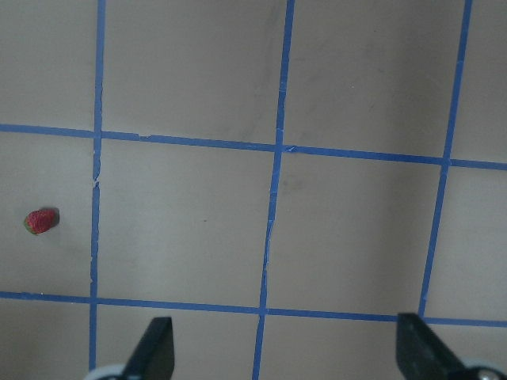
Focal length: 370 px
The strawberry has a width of 3 centimeters.
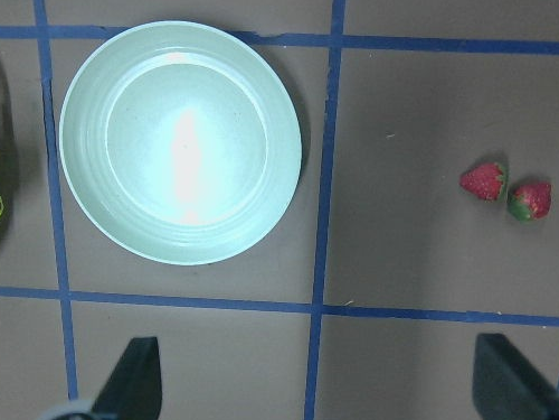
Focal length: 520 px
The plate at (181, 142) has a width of 19 centimeters.
